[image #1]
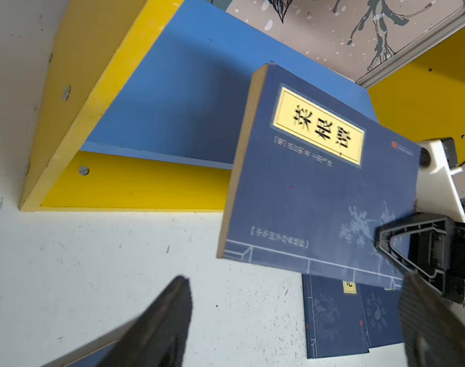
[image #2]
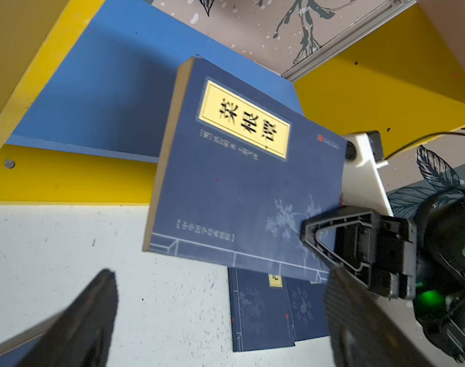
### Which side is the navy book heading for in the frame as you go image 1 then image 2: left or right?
left

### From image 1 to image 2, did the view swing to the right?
yes

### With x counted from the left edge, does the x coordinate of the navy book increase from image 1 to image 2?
no

